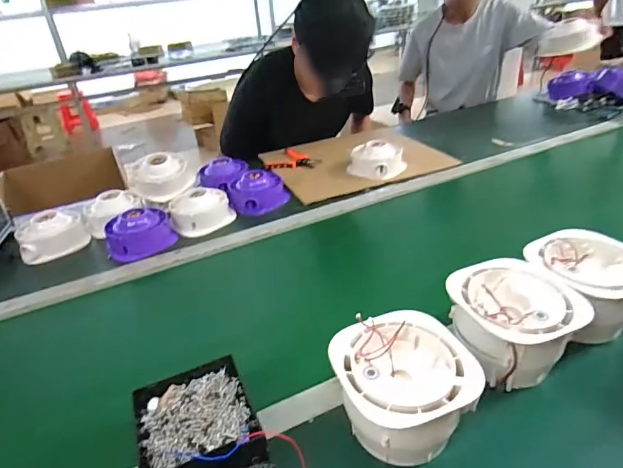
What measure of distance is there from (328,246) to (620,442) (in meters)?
0.849

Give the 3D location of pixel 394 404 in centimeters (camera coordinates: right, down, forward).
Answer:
(8.0, 16.6, 41.1)

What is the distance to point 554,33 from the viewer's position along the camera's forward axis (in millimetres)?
1236

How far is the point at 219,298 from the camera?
3.422 ft

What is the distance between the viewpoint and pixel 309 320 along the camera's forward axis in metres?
1.225

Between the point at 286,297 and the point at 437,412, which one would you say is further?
the point at 286,297

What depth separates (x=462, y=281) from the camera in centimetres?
55.2

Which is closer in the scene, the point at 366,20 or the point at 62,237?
the point at 62,237

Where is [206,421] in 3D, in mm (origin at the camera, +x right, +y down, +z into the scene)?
(-110, 195, 434)

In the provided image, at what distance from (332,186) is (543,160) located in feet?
3.792

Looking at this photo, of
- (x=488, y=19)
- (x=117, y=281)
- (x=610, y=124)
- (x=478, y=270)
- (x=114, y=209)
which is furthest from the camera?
(x=488, y=19)

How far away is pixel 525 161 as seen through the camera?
1.761 m

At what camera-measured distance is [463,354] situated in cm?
44.9

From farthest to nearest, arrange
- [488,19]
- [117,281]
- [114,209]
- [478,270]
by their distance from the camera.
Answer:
1. [488,19]
2. [114,209]
3. [117,281]
4. [478,270]

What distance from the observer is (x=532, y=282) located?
541mm

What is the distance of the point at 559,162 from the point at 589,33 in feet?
2.095

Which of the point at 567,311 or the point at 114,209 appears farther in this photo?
the point at 114,209

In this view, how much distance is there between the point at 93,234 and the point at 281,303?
1.681 ft

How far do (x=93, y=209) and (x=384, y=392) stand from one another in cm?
80.2

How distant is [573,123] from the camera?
5.020 feet

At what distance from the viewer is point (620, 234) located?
181.1cm

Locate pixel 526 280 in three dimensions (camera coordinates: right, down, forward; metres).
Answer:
(0.275, 0.059, 0.544)

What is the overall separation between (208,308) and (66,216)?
382mm
